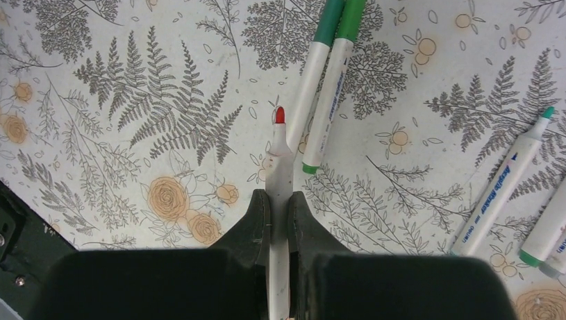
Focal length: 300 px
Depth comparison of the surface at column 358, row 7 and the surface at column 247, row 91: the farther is the surface at column 247, row 91.
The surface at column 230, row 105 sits 9.0 in from the camera.
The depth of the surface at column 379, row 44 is 7.7 in.
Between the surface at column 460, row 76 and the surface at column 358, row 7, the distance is 3.1 in.
